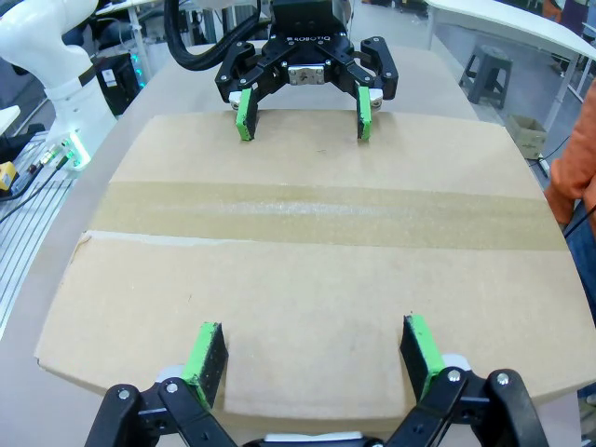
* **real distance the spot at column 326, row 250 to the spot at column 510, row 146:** 19.5 centimetres
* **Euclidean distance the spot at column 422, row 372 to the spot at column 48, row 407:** 33.8 centimetres
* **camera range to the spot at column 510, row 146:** 24.1 centimetres
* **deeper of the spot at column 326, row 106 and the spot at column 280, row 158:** The spot at column 326, row 106
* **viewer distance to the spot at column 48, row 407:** 24.0 centimetres
